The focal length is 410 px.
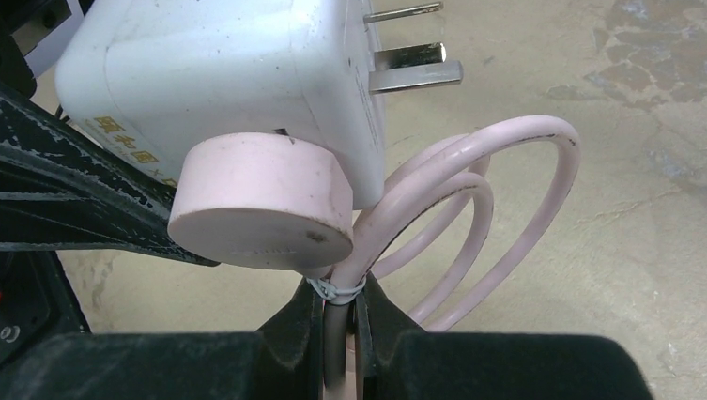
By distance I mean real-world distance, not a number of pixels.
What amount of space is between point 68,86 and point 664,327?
0.27m

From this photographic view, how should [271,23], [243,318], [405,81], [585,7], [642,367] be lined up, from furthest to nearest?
[585,7]
[243,318]
[642,367]
[405,81]
[271,23]

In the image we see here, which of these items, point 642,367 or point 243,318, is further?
point 243,318

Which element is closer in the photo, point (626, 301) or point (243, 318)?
point (626, 301)

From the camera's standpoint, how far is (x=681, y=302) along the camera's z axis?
21.2 cm

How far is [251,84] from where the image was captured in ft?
0.22

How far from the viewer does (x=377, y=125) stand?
0.311 feet

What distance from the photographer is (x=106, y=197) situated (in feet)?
0.29

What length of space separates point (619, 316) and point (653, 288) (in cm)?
2.4

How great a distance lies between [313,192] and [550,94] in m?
0.27

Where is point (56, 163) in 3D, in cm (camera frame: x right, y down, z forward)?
(-5.9, -0.7, 8.0)

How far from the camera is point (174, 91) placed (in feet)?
0.23

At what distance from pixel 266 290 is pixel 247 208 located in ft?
0.76

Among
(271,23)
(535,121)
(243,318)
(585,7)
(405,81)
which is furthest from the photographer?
(585,7)

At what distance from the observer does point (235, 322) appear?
11.15 inches

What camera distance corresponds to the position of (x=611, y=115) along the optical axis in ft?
0.88

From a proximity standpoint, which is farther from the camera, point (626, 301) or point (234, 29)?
point (626, 301)

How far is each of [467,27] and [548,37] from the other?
0.211 ft

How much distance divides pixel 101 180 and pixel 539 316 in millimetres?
224

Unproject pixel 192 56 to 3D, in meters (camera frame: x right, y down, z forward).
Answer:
(-0.027, -0.024, 0.068)

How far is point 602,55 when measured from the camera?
290mm

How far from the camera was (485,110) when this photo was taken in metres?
0.30

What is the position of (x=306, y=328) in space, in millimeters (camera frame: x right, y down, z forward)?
(-10, 27, 86)
